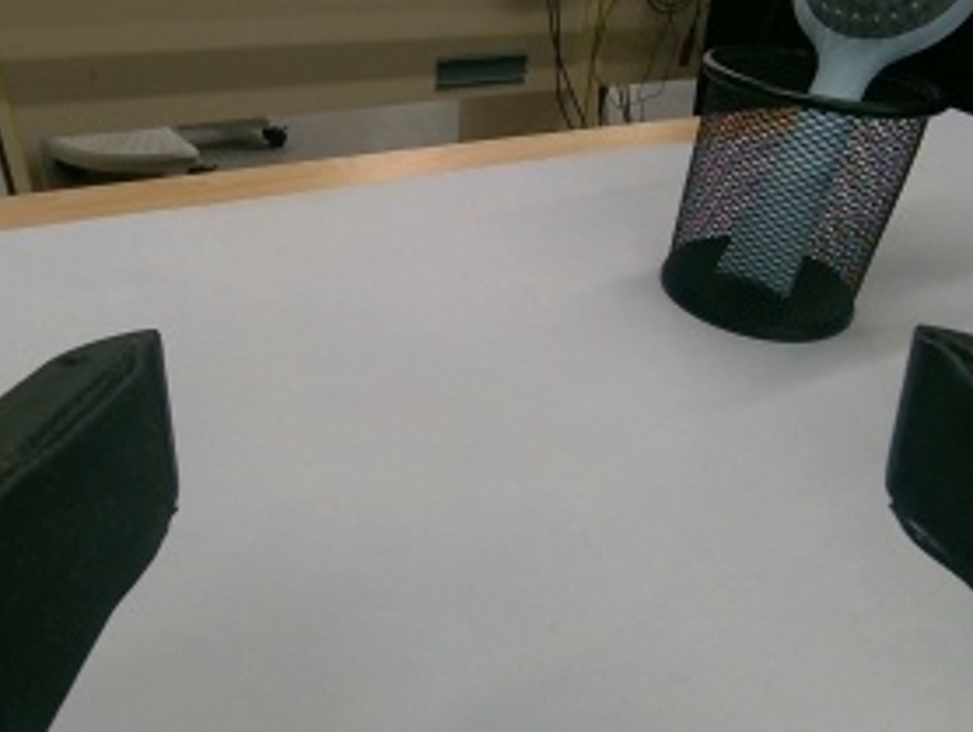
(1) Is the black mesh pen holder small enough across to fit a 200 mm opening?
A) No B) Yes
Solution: B
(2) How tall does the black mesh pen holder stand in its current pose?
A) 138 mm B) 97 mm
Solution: B
